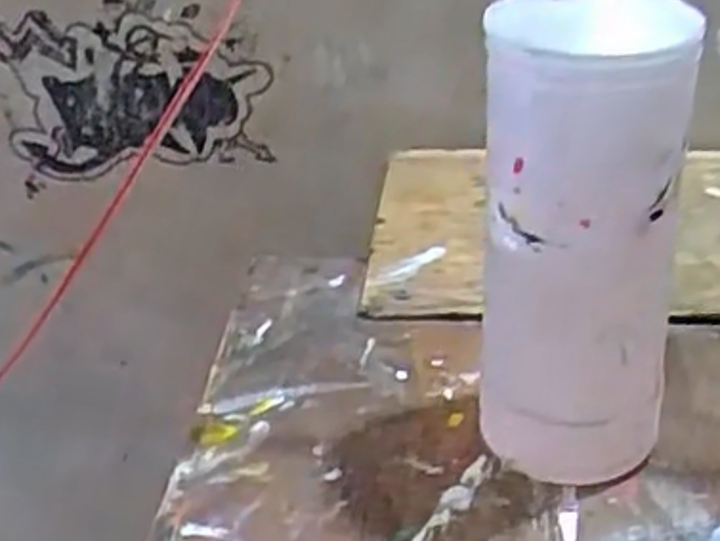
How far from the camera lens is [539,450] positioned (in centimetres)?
49.4

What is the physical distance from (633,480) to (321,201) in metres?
0.443

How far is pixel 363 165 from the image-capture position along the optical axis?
2.823 feet

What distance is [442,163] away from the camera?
780mm

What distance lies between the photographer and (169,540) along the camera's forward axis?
48.6cm

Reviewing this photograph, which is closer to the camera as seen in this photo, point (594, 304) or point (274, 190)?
point (594, 304)

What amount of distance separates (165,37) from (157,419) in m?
0.317

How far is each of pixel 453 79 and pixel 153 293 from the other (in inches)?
12.79

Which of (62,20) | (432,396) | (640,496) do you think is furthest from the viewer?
(62,20)

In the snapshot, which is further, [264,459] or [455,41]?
[455,41]

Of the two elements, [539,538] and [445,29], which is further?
[445,29]

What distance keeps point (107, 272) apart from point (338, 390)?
429mm

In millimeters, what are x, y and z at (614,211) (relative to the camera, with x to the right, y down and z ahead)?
(95, -22, 425)

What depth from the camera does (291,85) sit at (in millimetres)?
817

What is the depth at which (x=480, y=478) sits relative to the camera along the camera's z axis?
1.668ft

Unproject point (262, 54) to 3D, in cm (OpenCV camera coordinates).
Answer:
(-6.6, -14.8, 79.6)

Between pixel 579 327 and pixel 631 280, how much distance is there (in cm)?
2.9

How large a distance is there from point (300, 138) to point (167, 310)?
0.645ft

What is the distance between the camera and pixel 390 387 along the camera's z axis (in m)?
0.569

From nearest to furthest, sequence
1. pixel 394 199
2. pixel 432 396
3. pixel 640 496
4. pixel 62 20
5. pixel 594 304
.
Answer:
pixel 594 304
pixel 640 496
pixel 432 396
pixel 394 199
pixel 62 20

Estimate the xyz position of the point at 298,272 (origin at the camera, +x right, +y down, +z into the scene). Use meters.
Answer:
(-0.035, 0.001, 0.662)

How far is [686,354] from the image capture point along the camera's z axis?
0.568 m

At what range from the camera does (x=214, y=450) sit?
1.760 feet
